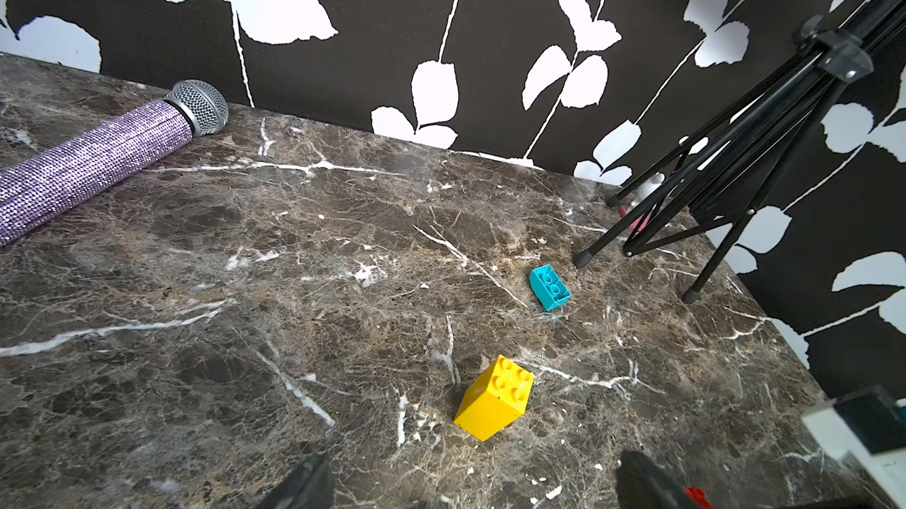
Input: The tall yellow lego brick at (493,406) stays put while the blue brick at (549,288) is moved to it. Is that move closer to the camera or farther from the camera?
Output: closer
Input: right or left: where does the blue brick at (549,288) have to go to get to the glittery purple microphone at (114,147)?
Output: left
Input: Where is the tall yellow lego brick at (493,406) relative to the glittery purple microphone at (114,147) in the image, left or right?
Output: right
